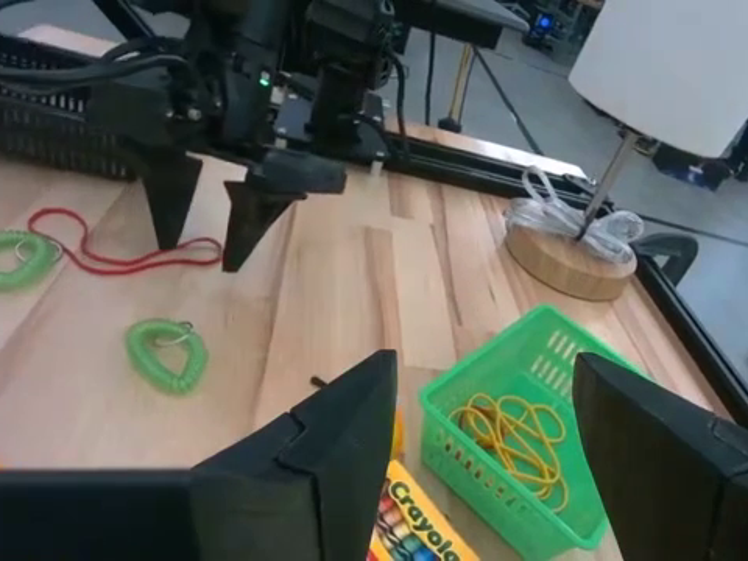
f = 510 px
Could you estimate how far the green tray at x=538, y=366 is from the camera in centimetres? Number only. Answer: 38.4
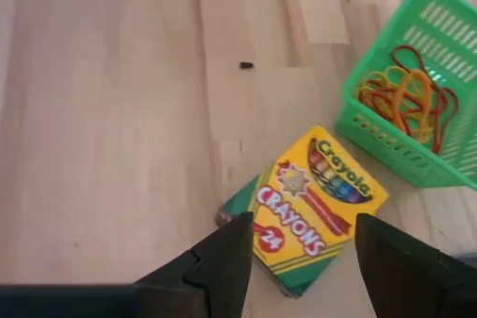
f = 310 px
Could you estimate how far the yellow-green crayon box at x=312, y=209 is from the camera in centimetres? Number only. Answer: 19.9
